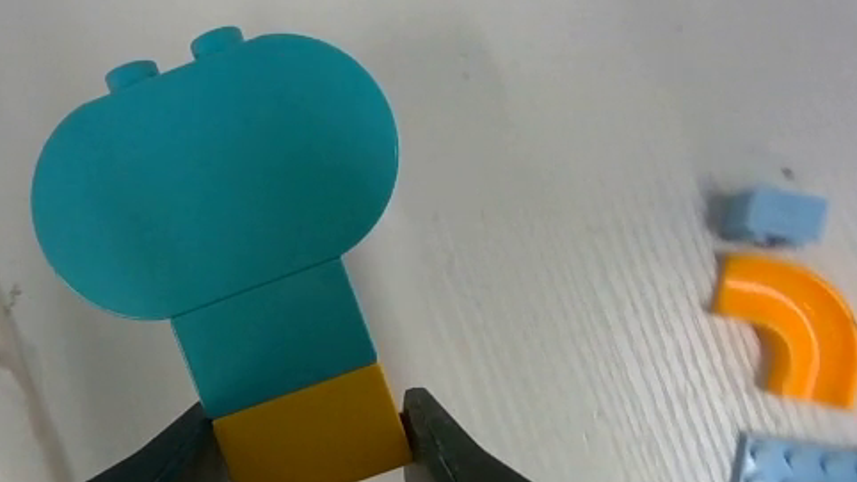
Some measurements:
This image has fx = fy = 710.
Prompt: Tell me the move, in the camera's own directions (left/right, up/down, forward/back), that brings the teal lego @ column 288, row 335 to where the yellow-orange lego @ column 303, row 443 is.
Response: right by 0.2 centimetres, down by 1.9 centimetres, forward by 0.3 centimetres

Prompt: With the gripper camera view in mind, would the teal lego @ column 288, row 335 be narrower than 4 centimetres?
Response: yes

